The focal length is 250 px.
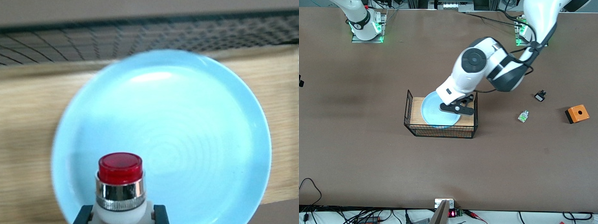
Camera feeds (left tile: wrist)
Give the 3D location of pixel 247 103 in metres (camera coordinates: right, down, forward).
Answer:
(0.090, -0.007, 0.233)

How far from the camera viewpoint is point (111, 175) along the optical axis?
12.2 cm

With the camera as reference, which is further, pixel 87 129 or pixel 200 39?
pixel 87 129

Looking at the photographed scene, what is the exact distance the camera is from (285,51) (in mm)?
255

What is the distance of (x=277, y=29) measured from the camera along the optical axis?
186 millimetres

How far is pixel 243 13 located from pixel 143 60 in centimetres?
8.6

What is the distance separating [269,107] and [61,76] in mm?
202

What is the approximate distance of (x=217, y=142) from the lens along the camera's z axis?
239mm

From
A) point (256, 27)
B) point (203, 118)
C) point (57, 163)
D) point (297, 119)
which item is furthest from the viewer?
point (297, 119)

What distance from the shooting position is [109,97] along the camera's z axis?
0.21m

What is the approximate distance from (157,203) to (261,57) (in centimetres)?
17.4

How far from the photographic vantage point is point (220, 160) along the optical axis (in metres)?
0.24

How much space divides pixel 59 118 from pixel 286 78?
0.731 feet

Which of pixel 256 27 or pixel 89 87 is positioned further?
pixel 89 87

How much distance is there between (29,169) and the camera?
20.9 cm

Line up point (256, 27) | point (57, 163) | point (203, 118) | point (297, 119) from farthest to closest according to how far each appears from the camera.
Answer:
1. point (297, 119)
2. point (203, 118)
3. point (57, 163)
4. point (256, 27)

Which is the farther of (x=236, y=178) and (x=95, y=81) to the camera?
(x=236, y=178)

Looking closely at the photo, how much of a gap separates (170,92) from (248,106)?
0.246 feet

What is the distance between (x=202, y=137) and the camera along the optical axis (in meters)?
0.23

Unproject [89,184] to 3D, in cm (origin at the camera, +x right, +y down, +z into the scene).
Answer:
(-5.2, 6.3, 21.0)

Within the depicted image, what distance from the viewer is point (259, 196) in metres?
0.23

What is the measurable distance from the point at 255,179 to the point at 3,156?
0.749 feet

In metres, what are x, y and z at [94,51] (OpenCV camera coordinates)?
(-0.040, -0.044, 0.182)
